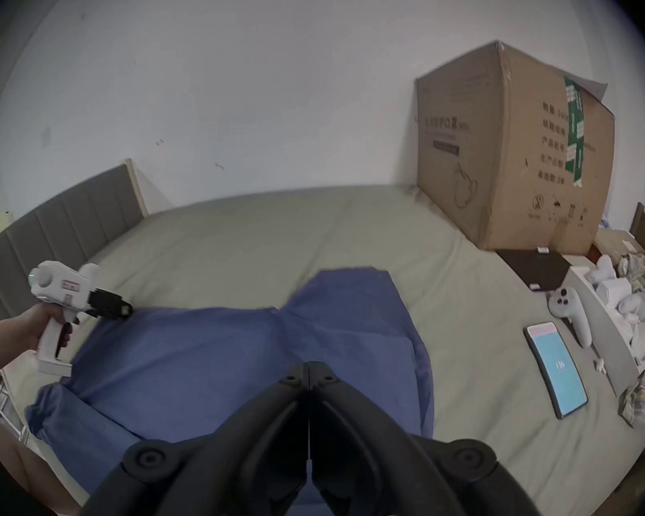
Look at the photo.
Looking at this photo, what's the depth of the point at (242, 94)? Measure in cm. Roughly 81.9cm.
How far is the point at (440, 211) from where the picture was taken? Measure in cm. 68.8cm or so.
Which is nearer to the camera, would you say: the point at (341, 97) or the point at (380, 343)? It's the point at (380, 343).
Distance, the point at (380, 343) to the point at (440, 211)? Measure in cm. Somewhere around 58.6cm.
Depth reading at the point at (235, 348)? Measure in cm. The camera is 28.1cm from the point at (235, 348).
